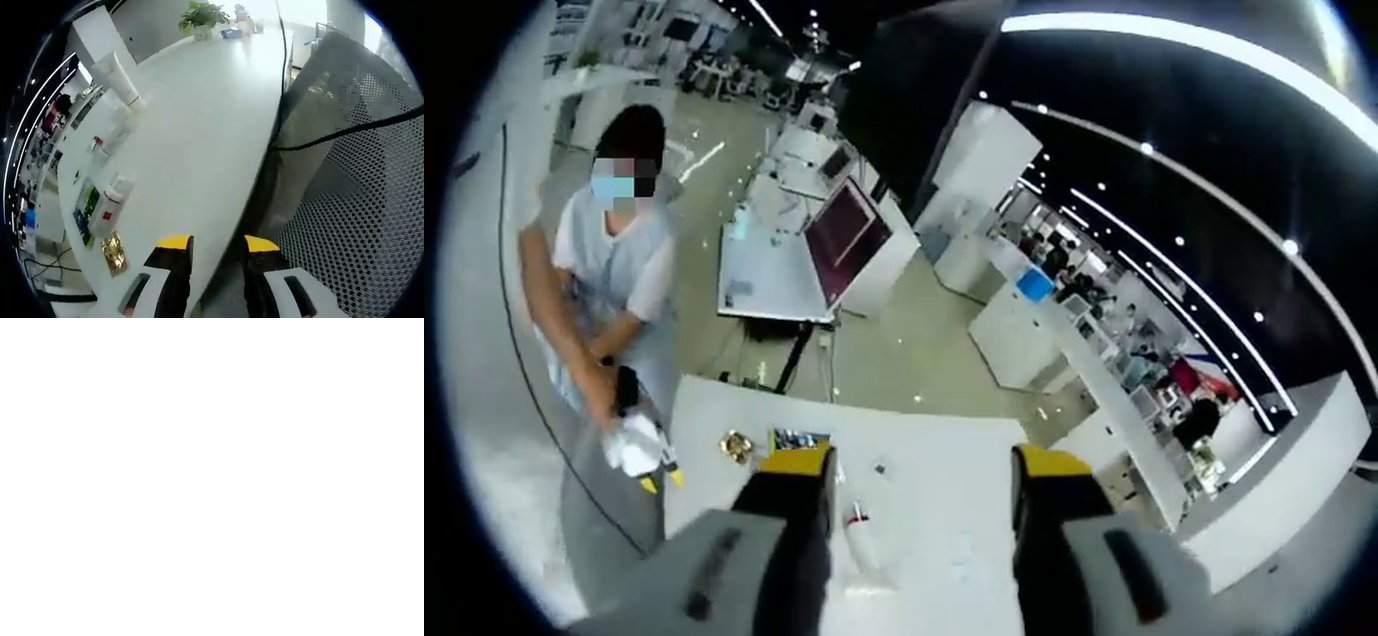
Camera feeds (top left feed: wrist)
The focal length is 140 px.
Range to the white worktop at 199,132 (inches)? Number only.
8.1
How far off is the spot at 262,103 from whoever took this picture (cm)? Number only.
20.7
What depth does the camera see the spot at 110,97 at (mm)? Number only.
489
